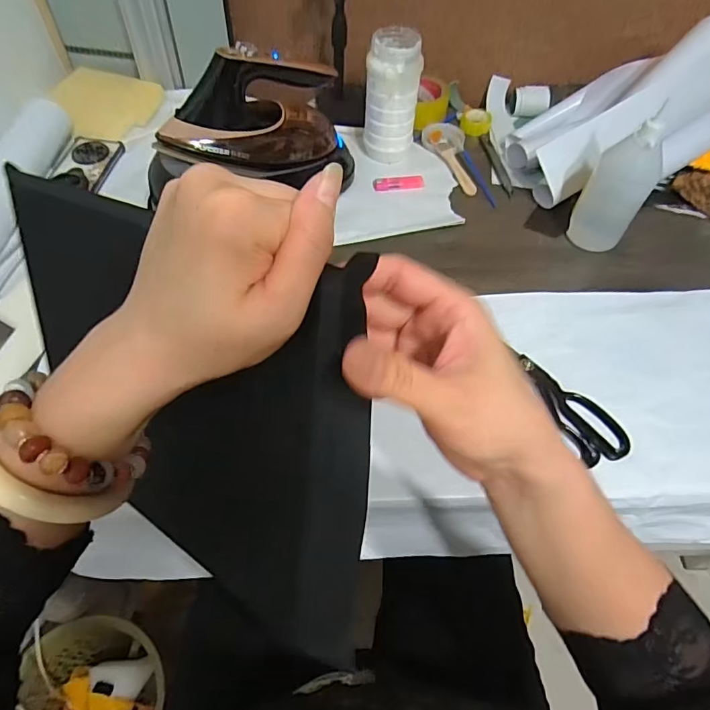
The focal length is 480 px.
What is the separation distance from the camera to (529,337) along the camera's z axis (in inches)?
23.04

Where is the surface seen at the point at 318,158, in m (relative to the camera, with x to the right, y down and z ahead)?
(-0.052, -0.282, 0.685)

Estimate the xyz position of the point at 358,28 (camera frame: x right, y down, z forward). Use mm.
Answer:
(6, -538, 790)

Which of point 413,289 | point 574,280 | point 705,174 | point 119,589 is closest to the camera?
point 413,289

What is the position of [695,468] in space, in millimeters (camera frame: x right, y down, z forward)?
(366, 122, 515)

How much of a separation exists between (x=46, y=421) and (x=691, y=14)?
3.390ft

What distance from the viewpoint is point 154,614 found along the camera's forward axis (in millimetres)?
1047

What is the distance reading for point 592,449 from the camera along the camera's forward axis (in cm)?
51.3

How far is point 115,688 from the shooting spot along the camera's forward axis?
0.838m

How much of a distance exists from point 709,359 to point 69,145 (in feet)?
3.103

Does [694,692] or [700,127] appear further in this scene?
[700,127]

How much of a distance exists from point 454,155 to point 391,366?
2.245 ft

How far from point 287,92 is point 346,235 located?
1.313 feet

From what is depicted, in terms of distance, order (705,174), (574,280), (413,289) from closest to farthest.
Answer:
(413,289) → (574,280) → (705,174)

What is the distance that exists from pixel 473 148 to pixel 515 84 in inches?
6.19

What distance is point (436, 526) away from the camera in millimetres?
511

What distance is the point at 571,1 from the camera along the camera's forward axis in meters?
0.775

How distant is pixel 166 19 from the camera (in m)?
0.768

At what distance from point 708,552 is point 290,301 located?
1263mm

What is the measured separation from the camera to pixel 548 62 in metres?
0.836

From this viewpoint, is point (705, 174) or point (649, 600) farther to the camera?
point (705, 174)

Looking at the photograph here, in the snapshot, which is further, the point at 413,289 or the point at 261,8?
the point at 261,8

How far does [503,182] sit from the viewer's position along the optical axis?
75.6cm
